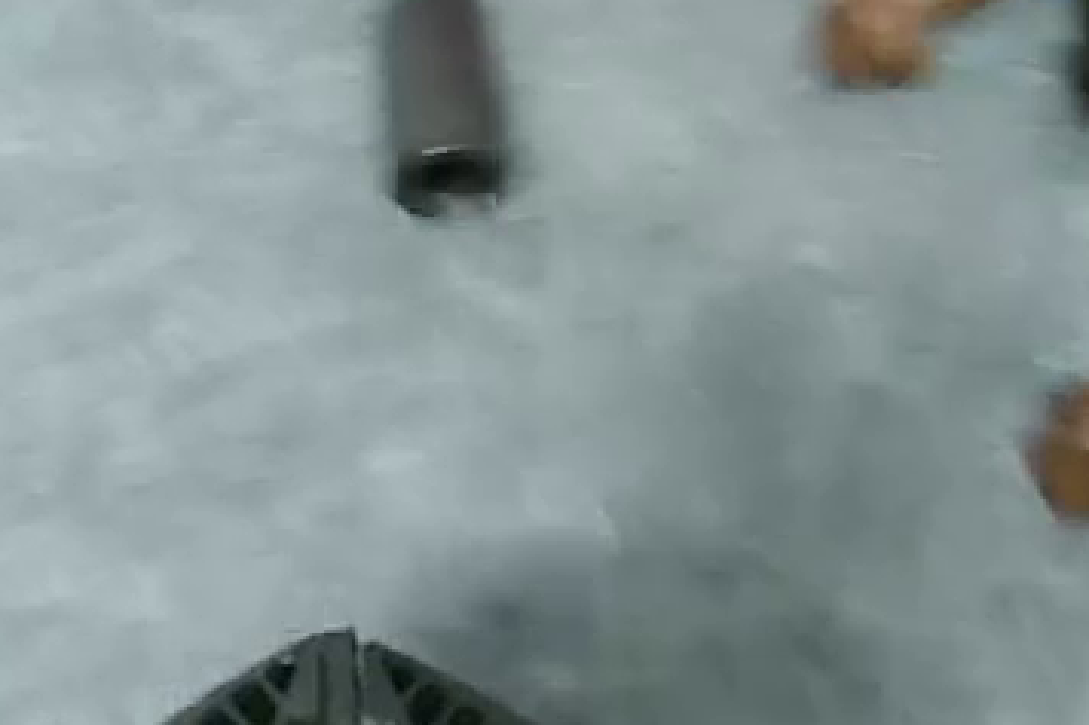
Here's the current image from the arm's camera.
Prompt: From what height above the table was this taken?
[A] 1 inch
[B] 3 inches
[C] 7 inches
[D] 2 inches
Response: [C] 7 inches

